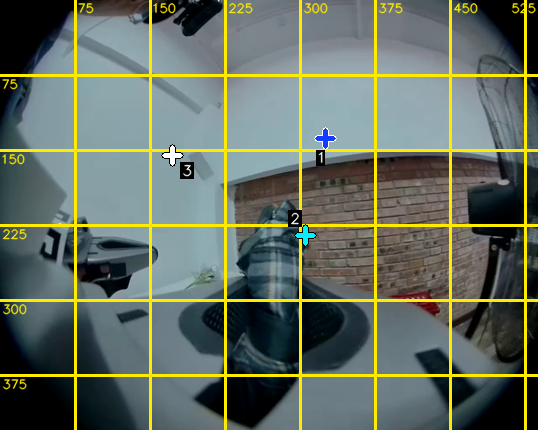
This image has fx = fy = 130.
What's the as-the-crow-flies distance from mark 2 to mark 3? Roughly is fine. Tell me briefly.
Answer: Close to 1.12 meters.
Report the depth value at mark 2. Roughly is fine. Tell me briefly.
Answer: Somewhere near 0.84 meters.
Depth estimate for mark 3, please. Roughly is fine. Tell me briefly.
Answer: Maybe 0.75 meters.
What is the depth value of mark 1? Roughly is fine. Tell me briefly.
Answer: 0.68 meters or so.
